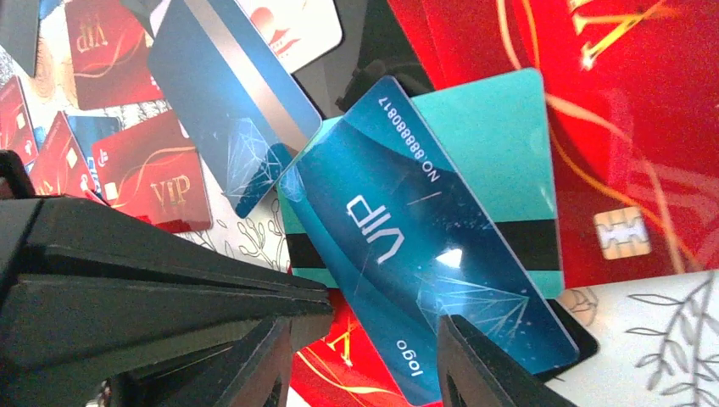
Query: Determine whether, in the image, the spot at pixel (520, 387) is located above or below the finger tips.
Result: In the image, the spot at pixel (520, 387) is below the finger tips.
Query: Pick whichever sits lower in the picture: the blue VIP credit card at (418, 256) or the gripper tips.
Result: The gripper tips are lower in the picture.
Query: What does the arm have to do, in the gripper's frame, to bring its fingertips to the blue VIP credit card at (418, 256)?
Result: Approximately 14 millimeters to the right, 15 millimeters up and 16 millimeters forward.
